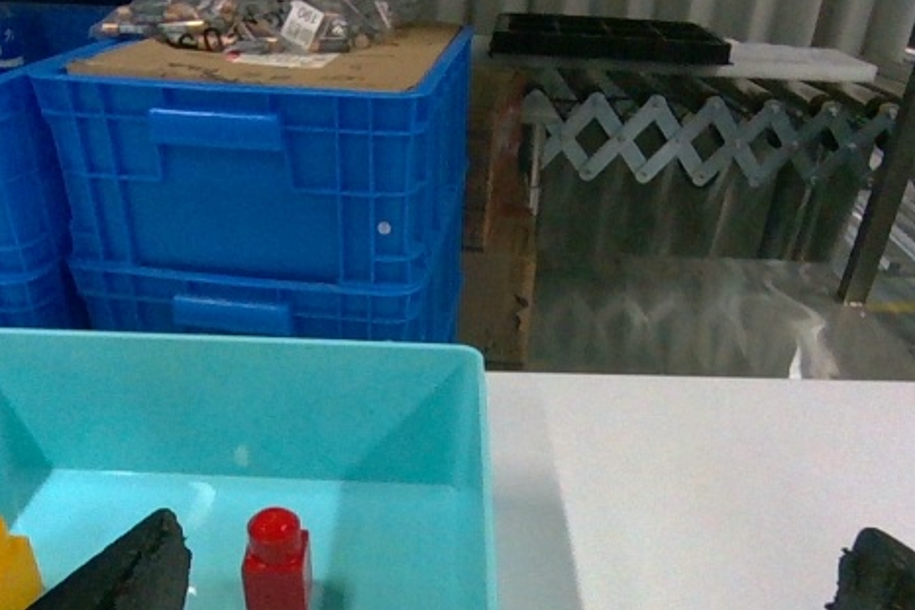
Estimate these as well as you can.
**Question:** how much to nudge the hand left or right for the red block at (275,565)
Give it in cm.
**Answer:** left 8.8 cm

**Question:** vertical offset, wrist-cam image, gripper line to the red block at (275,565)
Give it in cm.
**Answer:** down 20.3 cm

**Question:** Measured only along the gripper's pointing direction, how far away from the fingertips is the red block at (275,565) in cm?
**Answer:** 21.0 cm

